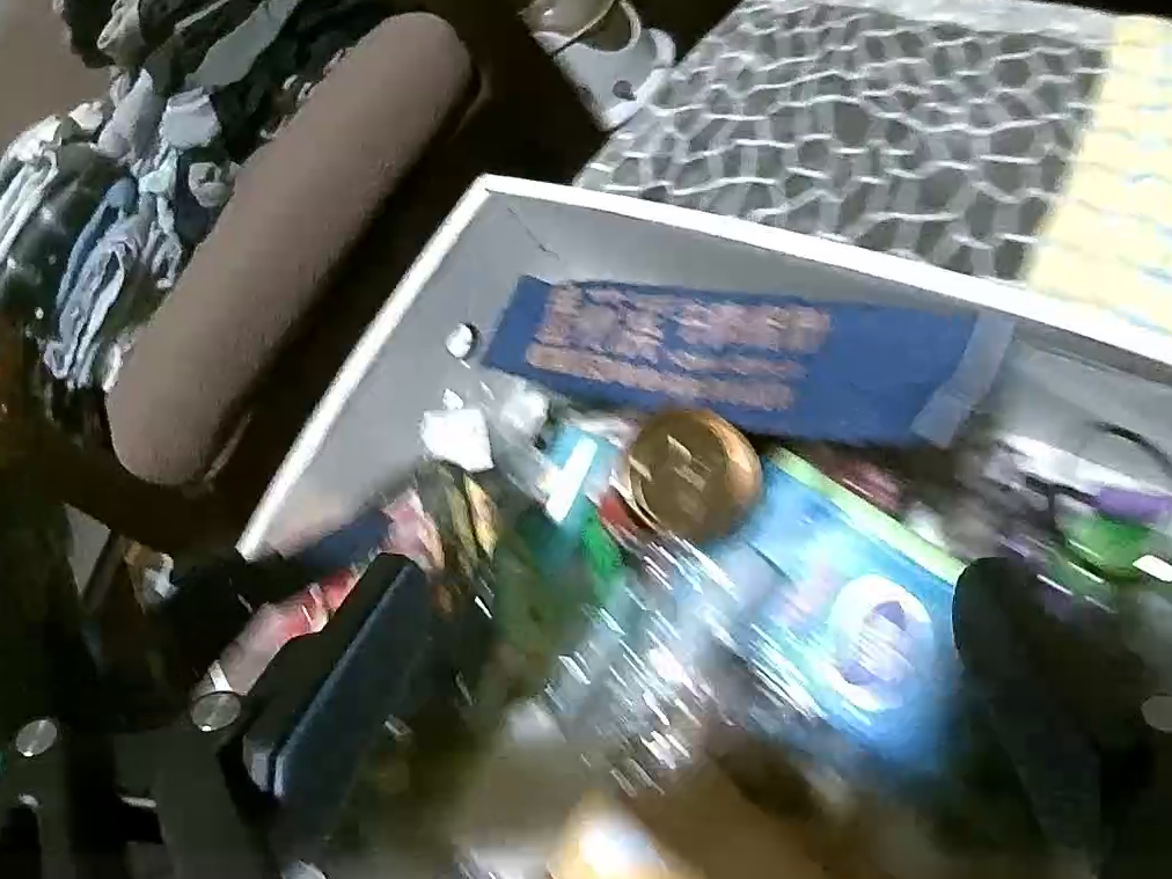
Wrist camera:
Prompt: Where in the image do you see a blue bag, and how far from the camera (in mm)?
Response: column 729, row 358, 272 mm

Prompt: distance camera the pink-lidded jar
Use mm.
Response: Not found

